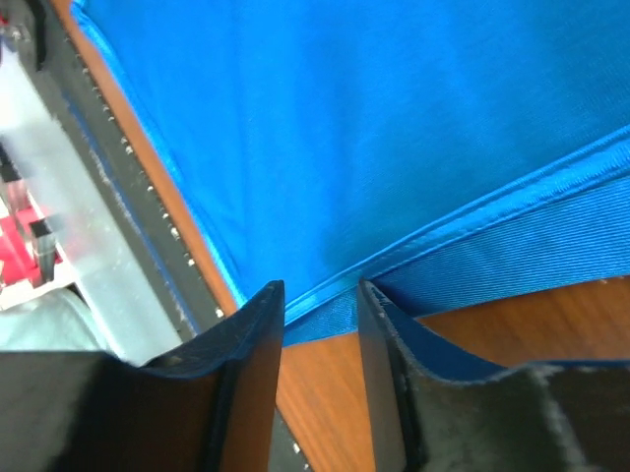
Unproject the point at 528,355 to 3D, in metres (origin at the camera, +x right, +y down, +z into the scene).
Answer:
(0.063, 0.035, 0.118)

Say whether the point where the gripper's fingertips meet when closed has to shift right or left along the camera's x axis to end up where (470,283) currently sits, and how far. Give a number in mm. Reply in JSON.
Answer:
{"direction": "right", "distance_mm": 46}

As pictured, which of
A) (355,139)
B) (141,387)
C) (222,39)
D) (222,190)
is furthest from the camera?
(222,190)

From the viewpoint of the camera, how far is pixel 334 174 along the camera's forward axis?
14.0cm

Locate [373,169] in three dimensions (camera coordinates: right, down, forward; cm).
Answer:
(1.6, -2.4, 12.6)

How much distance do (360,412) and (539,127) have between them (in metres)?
0.165

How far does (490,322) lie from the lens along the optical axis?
0.403 feet

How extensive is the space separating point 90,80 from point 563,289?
319mm

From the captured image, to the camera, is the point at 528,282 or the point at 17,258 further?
the point at 17,258

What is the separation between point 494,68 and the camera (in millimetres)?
90

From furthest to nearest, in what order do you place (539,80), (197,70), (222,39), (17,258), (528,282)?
(17,258) → (197,70) → (222,39) → (528,282) → (539,80)

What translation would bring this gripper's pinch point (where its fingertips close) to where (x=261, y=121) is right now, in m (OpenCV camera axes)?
(-0.023, -0.067, 0.007)

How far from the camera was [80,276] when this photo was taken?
637 mm

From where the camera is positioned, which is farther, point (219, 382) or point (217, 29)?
point (217, 29)

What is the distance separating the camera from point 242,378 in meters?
0.077

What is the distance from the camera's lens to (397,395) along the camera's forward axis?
74 mm

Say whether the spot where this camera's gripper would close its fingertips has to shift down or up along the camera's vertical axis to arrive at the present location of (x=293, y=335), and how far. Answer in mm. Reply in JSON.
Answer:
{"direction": "down", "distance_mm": 30}

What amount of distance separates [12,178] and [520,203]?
32.54 inches

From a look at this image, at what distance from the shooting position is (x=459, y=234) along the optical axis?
0.113m

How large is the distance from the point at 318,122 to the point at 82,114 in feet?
0.880

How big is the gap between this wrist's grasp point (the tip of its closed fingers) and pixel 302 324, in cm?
4.6

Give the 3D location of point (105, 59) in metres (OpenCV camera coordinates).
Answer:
(-0.130, -0.110, 0.230)

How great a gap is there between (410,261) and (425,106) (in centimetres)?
5.0

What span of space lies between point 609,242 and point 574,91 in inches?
1.38

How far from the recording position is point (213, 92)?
0.568ft

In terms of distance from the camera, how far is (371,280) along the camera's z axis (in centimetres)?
14.7

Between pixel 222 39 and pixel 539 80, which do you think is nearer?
pixel 539 80
